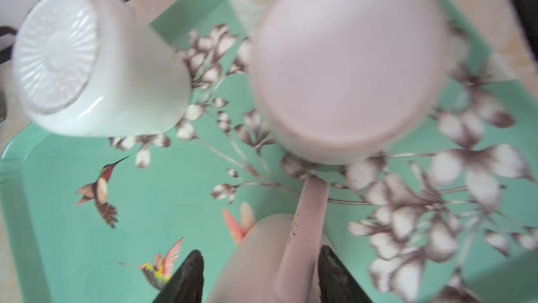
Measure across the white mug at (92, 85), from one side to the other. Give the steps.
Actual size ~ 8.3 cm
Edge pixels: (67, 135), (131, 11)
Size in pixels = sqrt((131 - 67)**2 + (135 - 11)**2) = 140 px
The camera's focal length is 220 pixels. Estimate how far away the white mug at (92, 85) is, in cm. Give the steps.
Depth = focal length * actual size / size in pixels = 220 * 8.3 / 140 = 13.0 cm
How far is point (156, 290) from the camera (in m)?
0.199
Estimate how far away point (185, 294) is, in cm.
7.3
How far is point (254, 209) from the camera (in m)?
0.182
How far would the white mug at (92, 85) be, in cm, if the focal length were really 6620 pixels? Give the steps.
Depth = focal length * actual size / size in pixels = 6620 * 8.3 / 140 = 392.5 cm
